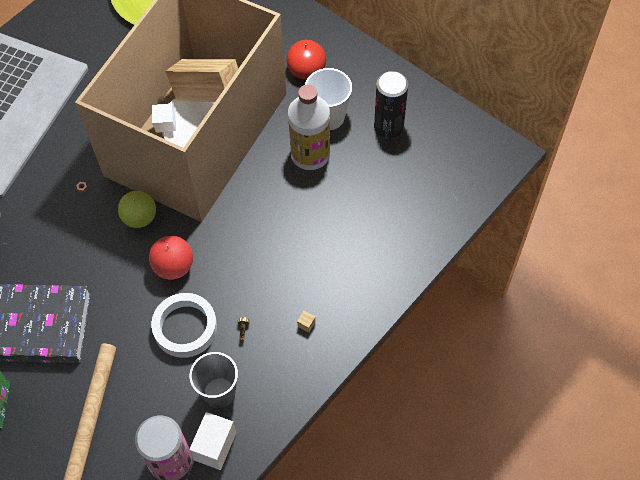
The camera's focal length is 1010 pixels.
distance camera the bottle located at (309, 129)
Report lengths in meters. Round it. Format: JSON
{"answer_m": 1.7}
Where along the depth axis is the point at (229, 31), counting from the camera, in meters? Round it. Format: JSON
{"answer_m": 1.7}
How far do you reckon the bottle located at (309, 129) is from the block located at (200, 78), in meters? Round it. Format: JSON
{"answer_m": 0.2}
